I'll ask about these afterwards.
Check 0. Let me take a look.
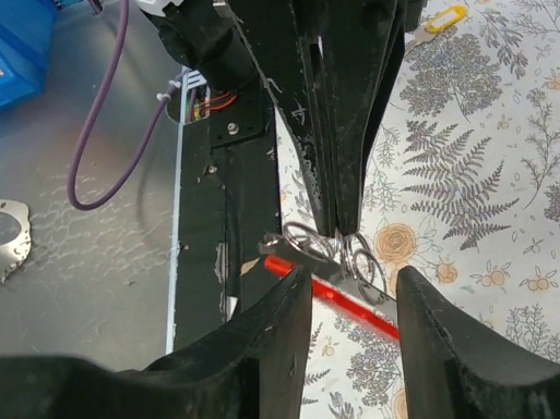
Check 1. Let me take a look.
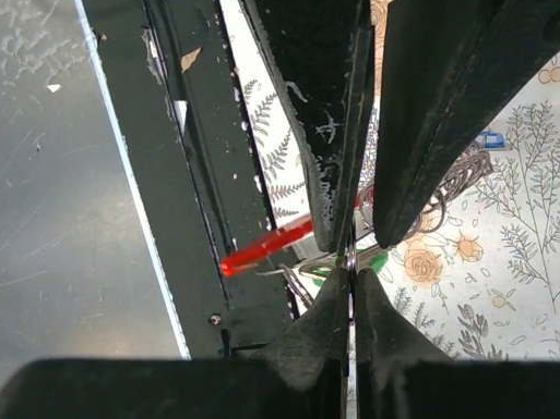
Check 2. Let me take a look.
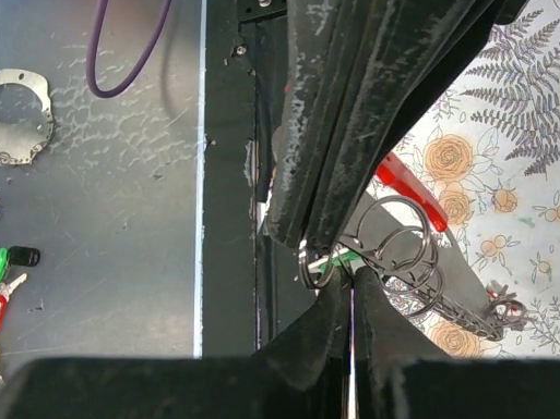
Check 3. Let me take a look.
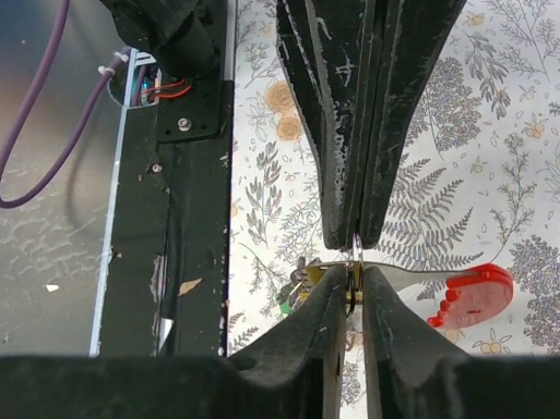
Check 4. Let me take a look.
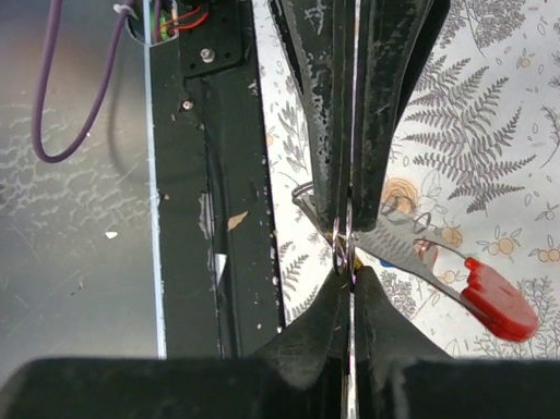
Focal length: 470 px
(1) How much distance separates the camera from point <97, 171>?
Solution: approximately 54.1cm
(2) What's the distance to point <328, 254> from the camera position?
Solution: approximately 41.5cm
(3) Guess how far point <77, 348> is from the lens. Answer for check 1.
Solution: approximately 53.2cm
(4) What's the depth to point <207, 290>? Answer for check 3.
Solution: approximately 45.5cm
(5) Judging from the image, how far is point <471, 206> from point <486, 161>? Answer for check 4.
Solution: approximately 4.1cm
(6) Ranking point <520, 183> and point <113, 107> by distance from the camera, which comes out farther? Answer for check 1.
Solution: point <113, 107>
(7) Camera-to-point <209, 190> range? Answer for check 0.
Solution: approximately 55.8cm
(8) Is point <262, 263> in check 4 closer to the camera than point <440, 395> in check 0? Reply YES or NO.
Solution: NO
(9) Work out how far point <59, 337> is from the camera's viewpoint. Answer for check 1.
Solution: approximately 53.9cm
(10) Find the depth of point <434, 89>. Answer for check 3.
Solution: approximately 46.3cm
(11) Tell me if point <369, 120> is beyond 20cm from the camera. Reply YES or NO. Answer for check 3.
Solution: NO
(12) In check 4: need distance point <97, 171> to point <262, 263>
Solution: approximately 22.2cm
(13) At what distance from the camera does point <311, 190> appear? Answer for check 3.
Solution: approximately 46.2cm
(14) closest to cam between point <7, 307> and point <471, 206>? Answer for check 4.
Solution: point <471, 206>
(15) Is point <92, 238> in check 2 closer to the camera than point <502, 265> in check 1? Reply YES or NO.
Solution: NO
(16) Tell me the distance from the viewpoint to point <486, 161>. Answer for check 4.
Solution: approximately 37.2cm
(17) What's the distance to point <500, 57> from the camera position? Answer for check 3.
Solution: approximately 45.5cm
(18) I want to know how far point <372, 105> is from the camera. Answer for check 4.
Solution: approximately 10.1cm
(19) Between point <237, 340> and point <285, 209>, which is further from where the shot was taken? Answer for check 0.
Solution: point <285, 209>
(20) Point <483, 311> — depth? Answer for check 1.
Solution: approximately 34.6cm
